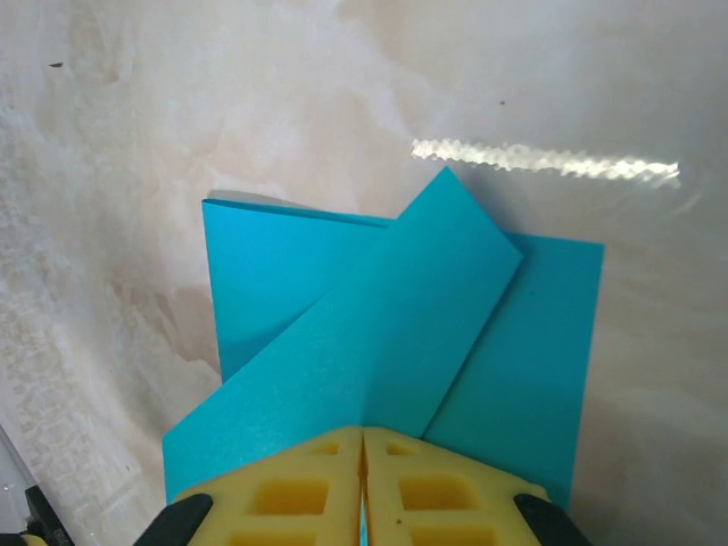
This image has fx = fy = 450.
Which is the far one, the paper at (375, 320) or the spot at (112, 470)?
the spot at (112, 470)
Say the depth of the spot at (505, 163).
~6.1 cm
Let me check the distance from the paper at (375, 320) to the spot at (471, 399).
~2.1 cm
Distance from the spot at (228, 166) to the spot at (269, 182)?
~1.5 cm
Is it the spot at (471, 399) or the spot at (269, 182) that's closer to the camera?
the spot at (471, 399)
How far is it from the spot at (269, 512) over to the spot at (215, 275)?
~6.2 cm
For the log: distance between the spot at (505, 163) and the spot at (112, 470)?
~25.6 cm
